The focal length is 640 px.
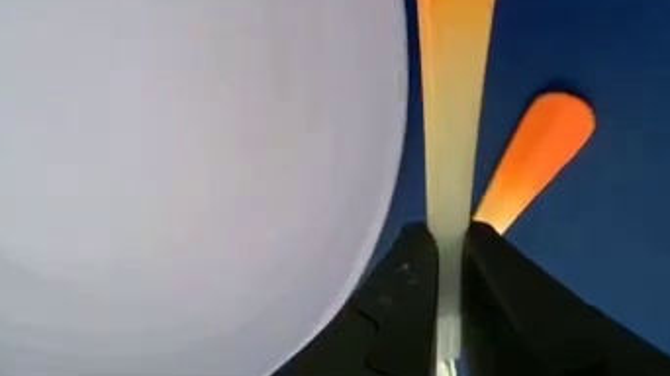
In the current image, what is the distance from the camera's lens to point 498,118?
6.94 inches

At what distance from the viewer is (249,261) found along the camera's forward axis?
19.5 centimetres

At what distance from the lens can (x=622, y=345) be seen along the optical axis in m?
0.063

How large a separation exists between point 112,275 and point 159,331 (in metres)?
0.028

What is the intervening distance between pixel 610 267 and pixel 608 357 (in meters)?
0.137

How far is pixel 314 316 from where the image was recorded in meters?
0.174

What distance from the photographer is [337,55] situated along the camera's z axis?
0.156m

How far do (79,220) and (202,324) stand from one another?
2.33 inches

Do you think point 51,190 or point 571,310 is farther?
point 51,190

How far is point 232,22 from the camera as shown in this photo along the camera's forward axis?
6.95 inches

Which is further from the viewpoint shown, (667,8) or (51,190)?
(51,190)

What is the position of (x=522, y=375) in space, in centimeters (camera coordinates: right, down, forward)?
(2.1, 2.1, 7.1)

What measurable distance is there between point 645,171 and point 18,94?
0.196 m

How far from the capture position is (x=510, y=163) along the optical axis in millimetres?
177

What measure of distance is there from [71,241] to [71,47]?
0.069 metres

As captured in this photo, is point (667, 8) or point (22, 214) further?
point (22, 214)

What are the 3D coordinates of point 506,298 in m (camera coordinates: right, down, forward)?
(0.021, 0.013, 0.076)

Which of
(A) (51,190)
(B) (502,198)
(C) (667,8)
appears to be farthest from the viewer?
(A) (51,190)

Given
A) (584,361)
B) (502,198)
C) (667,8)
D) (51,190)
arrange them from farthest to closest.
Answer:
(51,190) → (502,198) → (667,8) → (584,361)

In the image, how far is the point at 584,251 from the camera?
186 mm

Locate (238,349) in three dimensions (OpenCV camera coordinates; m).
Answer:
(-0.028, 0.047, 0.193)

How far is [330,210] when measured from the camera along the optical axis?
0.168m
